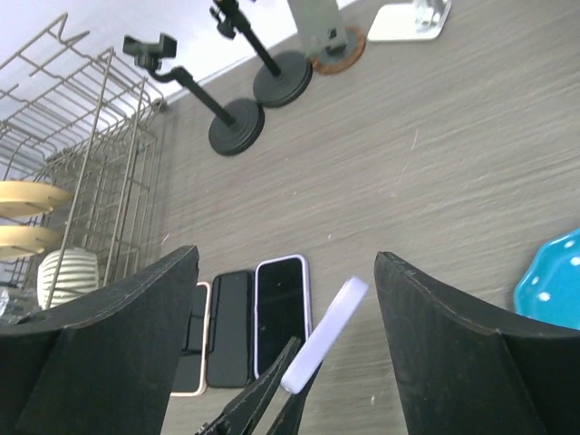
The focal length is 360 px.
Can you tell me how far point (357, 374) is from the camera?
0.380 meters

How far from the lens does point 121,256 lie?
64.4 centimetres

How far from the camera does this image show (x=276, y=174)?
540 millimetres

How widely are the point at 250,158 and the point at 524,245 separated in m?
0.397

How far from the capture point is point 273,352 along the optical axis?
424 mm

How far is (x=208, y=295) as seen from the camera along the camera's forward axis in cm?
50.2

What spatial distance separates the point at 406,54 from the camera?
0.506 meters

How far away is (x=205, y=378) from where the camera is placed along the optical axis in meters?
0.459

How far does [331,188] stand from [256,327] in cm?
20.8

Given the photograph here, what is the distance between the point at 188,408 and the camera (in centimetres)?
46.2

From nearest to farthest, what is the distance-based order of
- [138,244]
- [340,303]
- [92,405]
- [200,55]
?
[92,405] → [340,303] → [138,244] → [200,55]

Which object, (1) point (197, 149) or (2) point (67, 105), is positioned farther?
(2) point (67, 105)

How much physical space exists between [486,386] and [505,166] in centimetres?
38.7

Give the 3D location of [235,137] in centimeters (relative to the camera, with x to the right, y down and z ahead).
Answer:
(-9.4, -13.4, 59.4)

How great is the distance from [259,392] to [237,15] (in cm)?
47.3

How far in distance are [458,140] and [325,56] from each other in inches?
10.37

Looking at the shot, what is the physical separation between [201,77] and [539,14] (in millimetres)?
600

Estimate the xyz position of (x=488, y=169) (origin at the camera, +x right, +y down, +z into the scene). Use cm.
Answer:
(22.0, -5.4, 39.4)

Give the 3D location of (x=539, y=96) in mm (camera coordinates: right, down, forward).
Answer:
(280, -136, 396)

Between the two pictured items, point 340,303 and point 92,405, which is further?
point 340,303

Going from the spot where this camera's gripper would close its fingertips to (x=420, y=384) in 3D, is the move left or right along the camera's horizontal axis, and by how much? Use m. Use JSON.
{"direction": "right", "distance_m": 0.039}

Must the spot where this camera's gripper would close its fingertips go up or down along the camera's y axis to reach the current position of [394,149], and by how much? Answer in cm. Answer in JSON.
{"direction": "up", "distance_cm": 10.5}

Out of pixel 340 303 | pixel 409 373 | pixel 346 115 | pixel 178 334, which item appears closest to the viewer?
pixel 409 373

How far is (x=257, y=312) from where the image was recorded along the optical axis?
455mm

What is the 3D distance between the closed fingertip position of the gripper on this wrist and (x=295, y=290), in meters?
0.299

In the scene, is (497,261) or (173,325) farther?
(497,261)

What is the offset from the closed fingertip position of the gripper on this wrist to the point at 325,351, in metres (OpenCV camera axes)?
(0.021, 0.054, 0.041)
